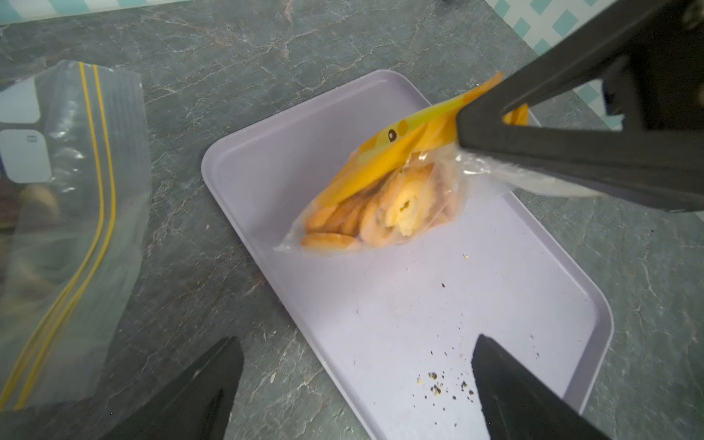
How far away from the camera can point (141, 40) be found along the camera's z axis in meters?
0.267

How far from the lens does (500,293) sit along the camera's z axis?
0.827 feet

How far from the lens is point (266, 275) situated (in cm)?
20.3

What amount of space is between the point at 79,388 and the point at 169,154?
0.171m

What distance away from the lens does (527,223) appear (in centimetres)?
29.3

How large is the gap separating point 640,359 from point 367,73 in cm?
44.1

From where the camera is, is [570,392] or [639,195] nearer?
[639,195]

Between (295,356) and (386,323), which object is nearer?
(295,356)

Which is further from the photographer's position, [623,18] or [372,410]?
[372,410]

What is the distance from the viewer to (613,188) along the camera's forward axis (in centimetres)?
8.2

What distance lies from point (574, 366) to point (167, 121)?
0.457 m

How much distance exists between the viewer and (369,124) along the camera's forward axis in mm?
295

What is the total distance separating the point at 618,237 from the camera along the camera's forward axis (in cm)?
32.9

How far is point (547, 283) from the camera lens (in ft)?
0.886

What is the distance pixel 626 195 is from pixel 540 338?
221 millimetres

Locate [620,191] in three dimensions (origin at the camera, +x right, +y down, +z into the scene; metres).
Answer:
(0.089, -0.007, 0.082)

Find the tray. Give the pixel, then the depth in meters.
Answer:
[380, 305], 0.219 meters

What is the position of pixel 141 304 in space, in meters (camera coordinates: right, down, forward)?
(-0.157, 0.063, 0.181)
